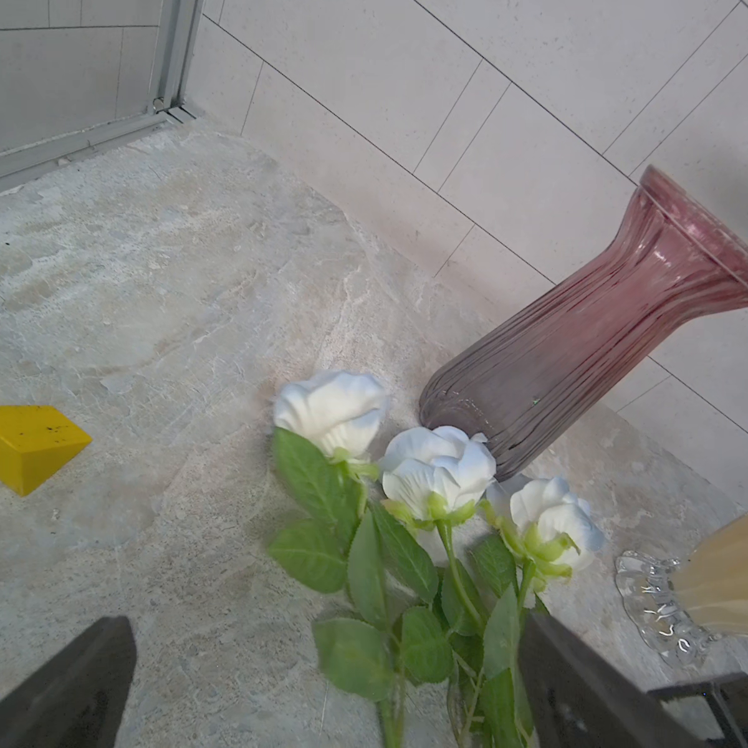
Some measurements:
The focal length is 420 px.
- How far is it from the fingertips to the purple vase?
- 26.1 centimetres
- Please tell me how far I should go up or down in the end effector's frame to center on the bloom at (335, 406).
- 2.7 centimetres down
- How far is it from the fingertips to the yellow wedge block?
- 15.2 centimetres
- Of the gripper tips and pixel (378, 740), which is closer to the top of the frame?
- the gripper tips
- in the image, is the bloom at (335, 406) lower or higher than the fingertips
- higher
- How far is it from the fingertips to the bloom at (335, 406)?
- 14.8 centimetres
